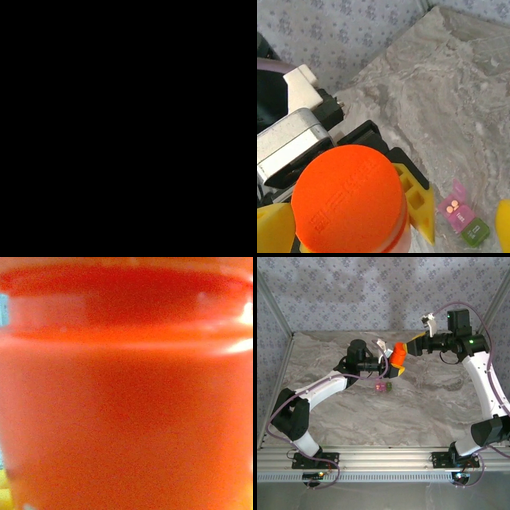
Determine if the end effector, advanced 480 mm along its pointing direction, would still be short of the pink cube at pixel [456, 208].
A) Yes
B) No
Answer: B) No
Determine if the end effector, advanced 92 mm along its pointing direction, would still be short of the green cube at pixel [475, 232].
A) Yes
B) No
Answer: A) Yes
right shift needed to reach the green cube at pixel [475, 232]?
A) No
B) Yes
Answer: B) Yes
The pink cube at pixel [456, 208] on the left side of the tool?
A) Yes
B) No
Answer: B) No
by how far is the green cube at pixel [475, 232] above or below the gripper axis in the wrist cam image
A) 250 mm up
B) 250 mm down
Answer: B) 250 mm down
